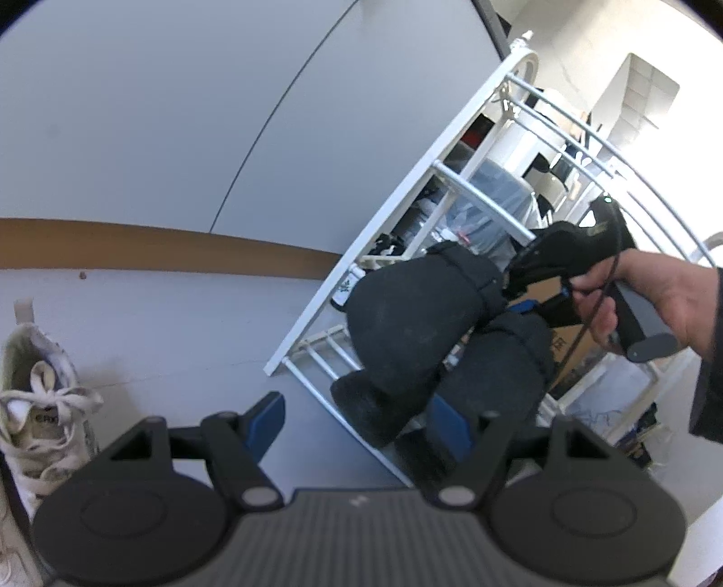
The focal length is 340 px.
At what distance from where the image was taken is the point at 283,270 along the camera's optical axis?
72.5 centimetres

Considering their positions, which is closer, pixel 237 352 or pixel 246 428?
pixel 246 428

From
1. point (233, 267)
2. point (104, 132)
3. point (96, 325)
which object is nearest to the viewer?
point (104, 132)

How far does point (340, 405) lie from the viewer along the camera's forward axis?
16.99 inches

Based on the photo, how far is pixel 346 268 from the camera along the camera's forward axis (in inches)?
17.43

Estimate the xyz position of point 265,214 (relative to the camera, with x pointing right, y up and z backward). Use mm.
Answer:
(-174, 186, -580)

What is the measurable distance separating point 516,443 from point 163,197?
0.53 m

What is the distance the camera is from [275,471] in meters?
0.37

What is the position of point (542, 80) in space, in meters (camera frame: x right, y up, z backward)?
(0.794, 1.017, -1.009)

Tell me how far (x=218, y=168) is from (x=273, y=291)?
0.937 feet

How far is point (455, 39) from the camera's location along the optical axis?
1.652ft

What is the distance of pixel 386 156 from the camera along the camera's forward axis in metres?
0.66

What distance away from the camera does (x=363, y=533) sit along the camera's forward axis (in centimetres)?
4.9

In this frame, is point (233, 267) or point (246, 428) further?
point (233, 267)

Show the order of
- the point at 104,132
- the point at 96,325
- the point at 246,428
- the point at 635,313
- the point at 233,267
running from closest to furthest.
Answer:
the point at 246,428 → the point at 635,313 → the point at 104,132 → the point at 96,325 → the point at 233,267

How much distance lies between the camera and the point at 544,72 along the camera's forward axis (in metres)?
0.99

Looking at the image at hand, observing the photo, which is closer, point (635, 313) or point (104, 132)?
point (635, 313)

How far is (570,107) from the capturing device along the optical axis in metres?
0.74

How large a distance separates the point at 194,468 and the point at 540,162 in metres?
1.14

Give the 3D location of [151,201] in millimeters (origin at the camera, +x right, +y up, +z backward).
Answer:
(-312, 171, -408)

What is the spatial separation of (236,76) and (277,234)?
1.077ft

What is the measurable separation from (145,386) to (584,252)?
51.5 cm

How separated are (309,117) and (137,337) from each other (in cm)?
43.7
